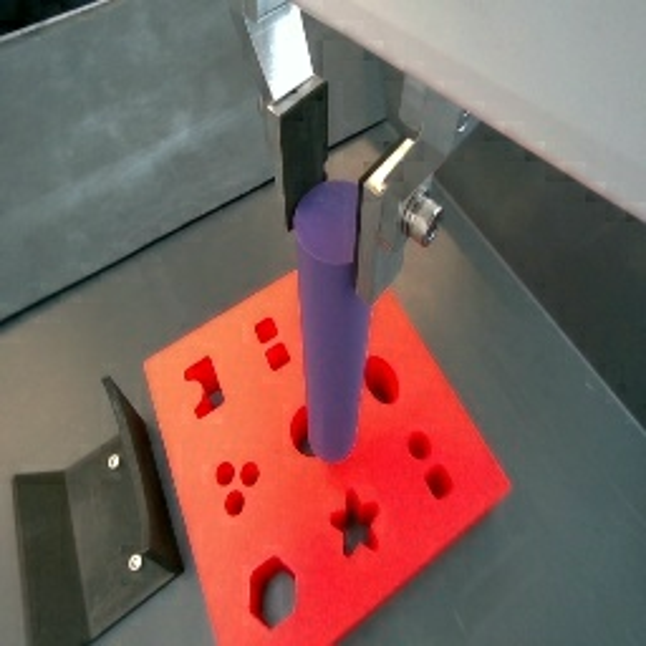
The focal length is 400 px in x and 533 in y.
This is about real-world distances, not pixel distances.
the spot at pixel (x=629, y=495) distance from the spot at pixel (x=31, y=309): 24.7 in
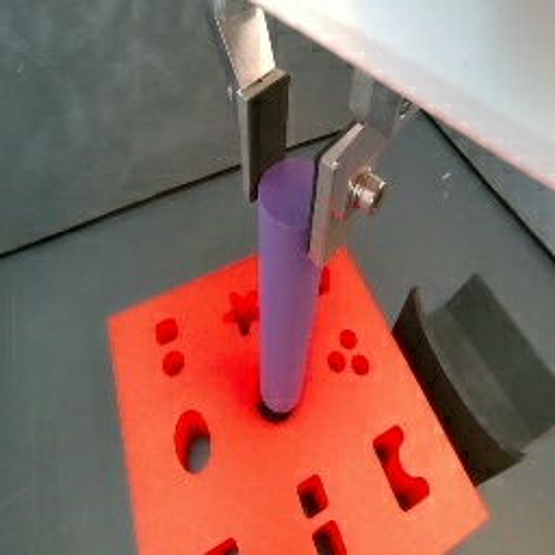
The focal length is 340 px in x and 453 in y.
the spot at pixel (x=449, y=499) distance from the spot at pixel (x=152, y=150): 16.1 in
